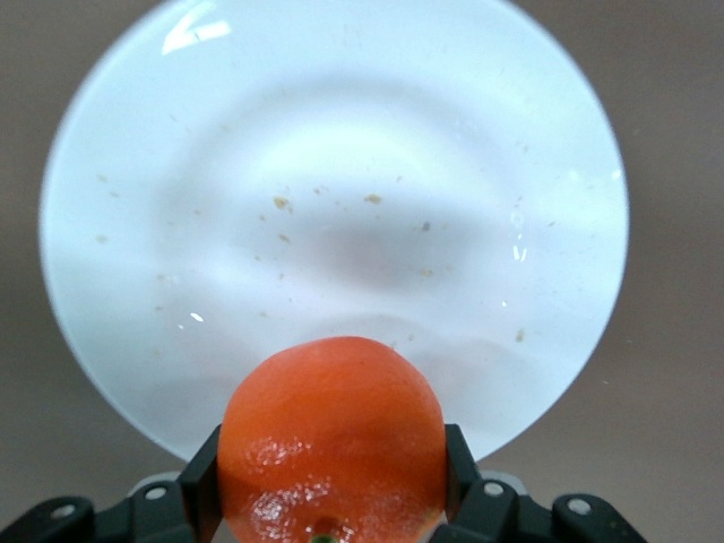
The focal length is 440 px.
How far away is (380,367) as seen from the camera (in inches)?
5.47

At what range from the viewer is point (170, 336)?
7.60 inches

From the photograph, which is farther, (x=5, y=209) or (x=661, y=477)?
(x=661, y=477)

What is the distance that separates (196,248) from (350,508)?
0.12m

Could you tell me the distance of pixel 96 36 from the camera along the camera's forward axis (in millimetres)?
159

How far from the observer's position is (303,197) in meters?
0.18

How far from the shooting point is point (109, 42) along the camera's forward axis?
0.524ft

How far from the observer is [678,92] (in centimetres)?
18.4

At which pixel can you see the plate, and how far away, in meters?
[339, 170], 0.175 meters

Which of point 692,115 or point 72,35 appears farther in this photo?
point 692,115

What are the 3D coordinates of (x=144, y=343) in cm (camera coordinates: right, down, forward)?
(-9.6, 2.9, 19.0)

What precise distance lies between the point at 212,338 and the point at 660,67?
0.22 meters

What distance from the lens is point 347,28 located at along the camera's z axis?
0.470 ft

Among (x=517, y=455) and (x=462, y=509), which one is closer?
(x=462, y=509)

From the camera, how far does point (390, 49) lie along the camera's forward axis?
148 mm

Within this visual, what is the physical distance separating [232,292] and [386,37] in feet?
0.39

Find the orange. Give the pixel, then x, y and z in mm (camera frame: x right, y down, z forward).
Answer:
(330,436), at (-10, 44, 120)

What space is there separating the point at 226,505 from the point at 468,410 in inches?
5.02

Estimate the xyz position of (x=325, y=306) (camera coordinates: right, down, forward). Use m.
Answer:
(-0.018, 0.013, 0.196)
